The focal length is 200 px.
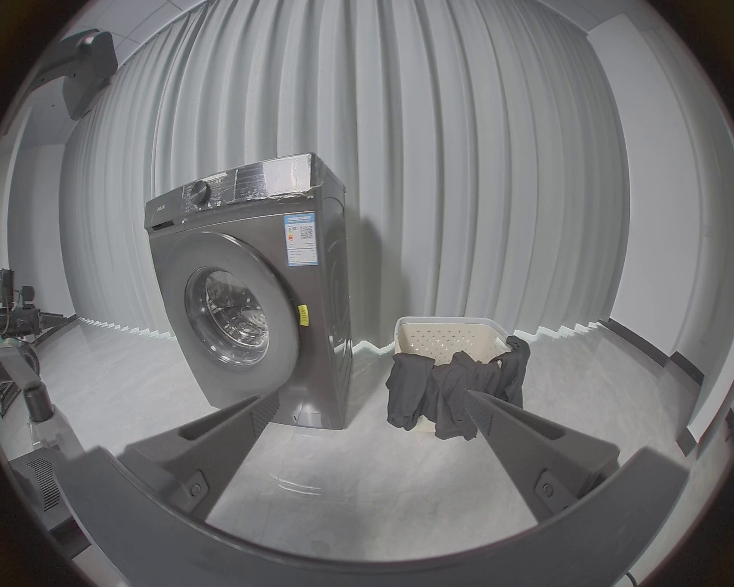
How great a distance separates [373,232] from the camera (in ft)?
3.04

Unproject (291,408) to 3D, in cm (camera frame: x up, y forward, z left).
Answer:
(-39.3, 59.5, 25.7)

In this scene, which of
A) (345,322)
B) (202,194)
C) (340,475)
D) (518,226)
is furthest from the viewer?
(518,226)

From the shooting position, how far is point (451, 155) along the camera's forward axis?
2.680ft

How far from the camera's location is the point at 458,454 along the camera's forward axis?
1.693 feet

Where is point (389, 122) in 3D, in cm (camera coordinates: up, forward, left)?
(79.0, 73.9, -10.3)

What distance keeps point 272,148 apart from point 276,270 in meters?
0.81

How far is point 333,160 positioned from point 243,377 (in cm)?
91.3

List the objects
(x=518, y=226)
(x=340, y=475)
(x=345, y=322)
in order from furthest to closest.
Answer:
1. (x=518, y=226)
2. (x=345, y=322)
3. (x=340, y=475)

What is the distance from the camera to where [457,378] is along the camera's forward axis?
1.580 feet

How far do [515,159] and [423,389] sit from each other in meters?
1.23

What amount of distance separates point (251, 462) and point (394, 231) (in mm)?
1119

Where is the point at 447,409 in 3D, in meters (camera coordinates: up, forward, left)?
(-0.339, 0.505, -0.233)

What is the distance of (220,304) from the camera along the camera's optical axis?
22.24 inches

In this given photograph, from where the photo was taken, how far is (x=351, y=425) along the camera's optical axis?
0.67 m

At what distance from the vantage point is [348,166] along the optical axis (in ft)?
2.71

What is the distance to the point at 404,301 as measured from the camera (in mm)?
1099

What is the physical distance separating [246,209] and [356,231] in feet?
2.03

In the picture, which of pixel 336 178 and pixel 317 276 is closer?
pixel 317 276

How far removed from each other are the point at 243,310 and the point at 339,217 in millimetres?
441

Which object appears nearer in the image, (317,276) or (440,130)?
(317,276)

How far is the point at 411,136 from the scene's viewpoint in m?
0.80

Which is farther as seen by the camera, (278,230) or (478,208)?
(478,208)
